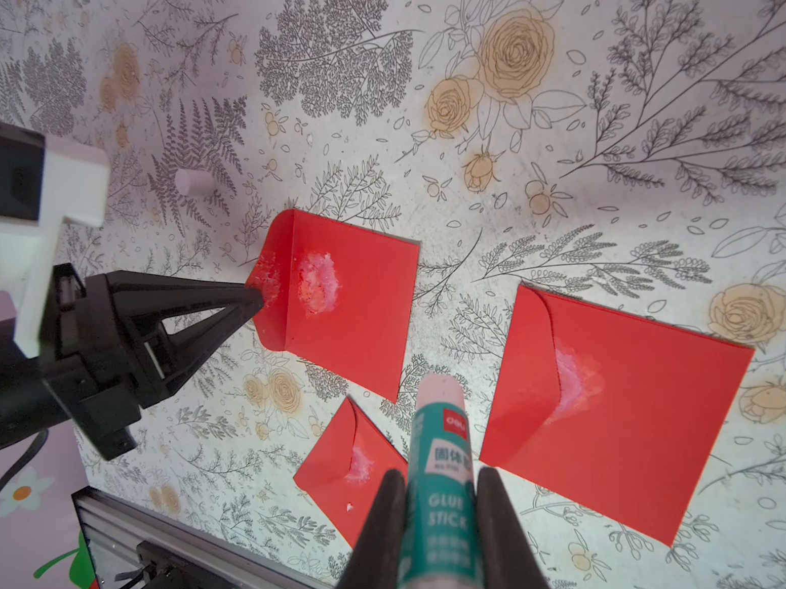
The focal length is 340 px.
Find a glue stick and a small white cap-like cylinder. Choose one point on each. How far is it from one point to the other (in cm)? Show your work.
Glue stick: pixel (440, 441), depth ≈ 8.5 cm
Small white cap-like cylinder: pixel (193, 180), depth ≈ 28.1 cm
Gap across the image ≈ 23.8 cm
Depth gap = 28.1 − 8.5 = 19.6 cm
Distance = √(gap across the image² + depth gap²) = √(23.8² + 19.6²) = 30.8 cm
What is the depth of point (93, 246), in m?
0.391
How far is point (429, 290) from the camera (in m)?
0.219
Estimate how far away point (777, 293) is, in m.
0.146
